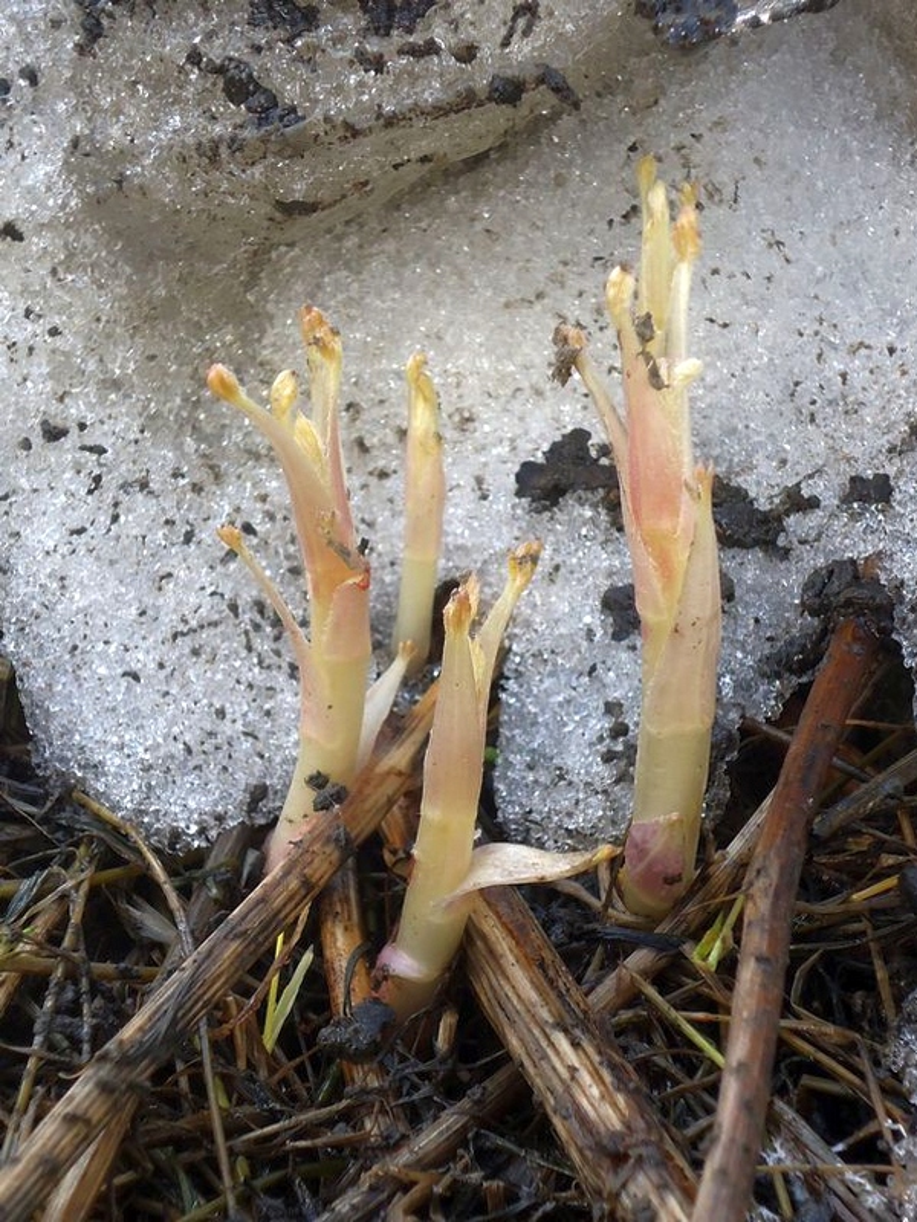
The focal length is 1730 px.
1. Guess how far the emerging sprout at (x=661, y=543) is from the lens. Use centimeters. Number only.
27
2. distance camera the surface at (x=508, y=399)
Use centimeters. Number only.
35
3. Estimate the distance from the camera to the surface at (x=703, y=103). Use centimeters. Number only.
35
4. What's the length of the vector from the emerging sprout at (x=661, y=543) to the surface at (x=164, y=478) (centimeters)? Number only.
12
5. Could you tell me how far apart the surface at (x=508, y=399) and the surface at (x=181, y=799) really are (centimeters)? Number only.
10
